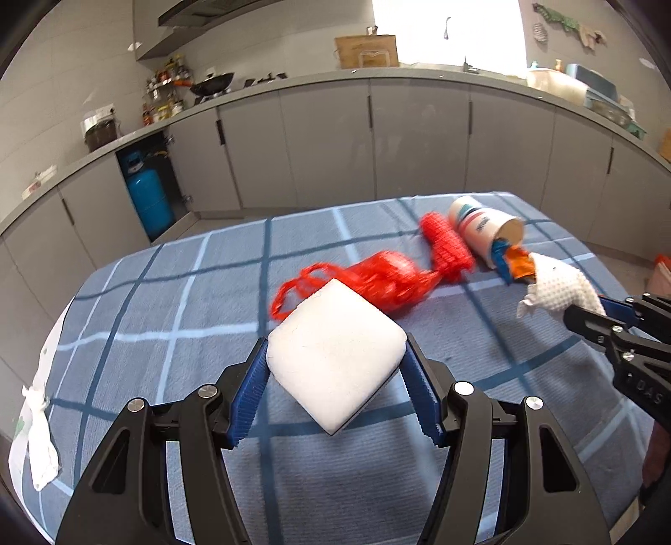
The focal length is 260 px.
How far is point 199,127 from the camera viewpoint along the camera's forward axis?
1.164m

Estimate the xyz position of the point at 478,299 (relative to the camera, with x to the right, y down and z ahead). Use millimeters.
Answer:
(147, 24, 231)

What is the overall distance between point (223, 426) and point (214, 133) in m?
1.527

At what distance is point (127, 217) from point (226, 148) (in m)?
0.696

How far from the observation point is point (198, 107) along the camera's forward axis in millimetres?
1085

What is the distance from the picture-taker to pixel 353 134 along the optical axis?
1.032 m

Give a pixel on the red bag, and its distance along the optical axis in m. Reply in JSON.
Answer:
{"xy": [377, 281], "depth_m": 0.210}

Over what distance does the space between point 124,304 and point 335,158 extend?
108.6cm

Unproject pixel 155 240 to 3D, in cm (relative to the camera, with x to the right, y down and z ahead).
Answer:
(-113.8, -22.7, 138.0)

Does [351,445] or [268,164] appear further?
[268,164]

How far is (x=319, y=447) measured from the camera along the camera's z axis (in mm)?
147

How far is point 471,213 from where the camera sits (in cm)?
26.2

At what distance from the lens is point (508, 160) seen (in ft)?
2.836

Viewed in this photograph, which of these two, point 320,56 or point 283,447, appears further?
point 320,56

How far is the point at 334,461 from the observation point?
13.8 cm

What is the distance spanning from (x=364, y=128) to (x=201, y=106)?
0.923 meters

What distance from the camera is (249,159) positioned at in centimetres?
125.7

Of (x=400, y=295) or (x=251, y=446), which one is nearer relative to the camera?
(x=251, y=446)
